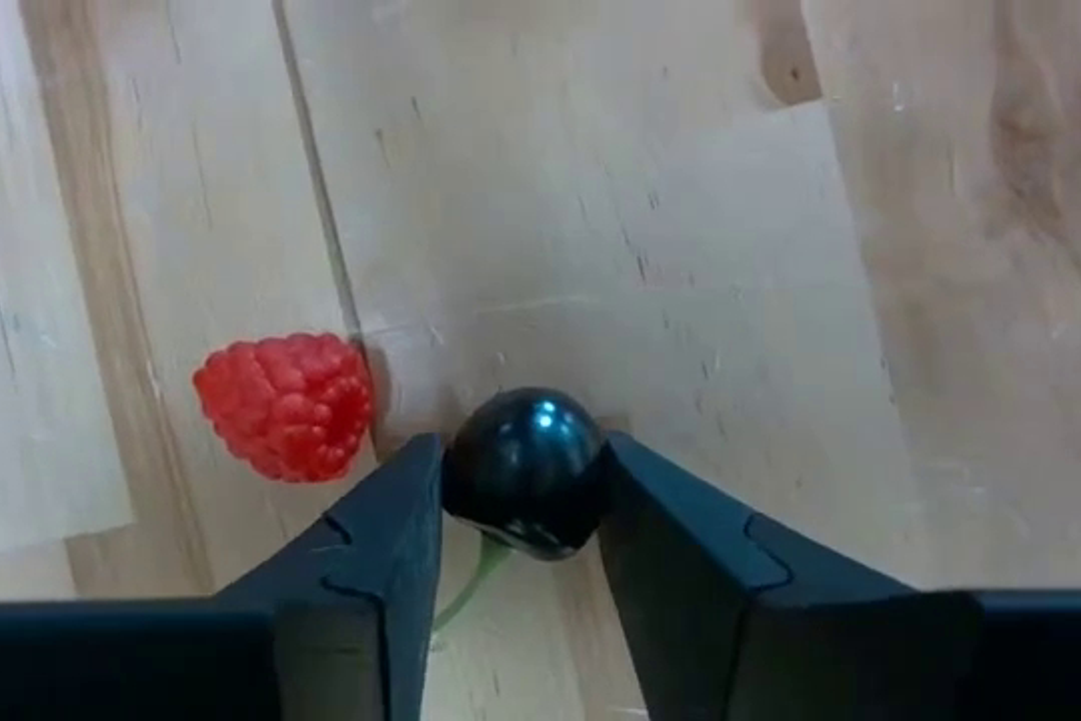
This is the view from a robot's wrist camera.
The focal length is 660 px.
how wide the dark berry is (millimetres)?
It measures about 24 mm.
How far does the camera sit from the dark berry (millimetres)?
Looks like 92 mm.
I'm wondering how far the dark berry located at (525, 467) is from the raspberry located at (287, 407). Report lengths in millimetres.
Roughly 35 mm in a straight line.
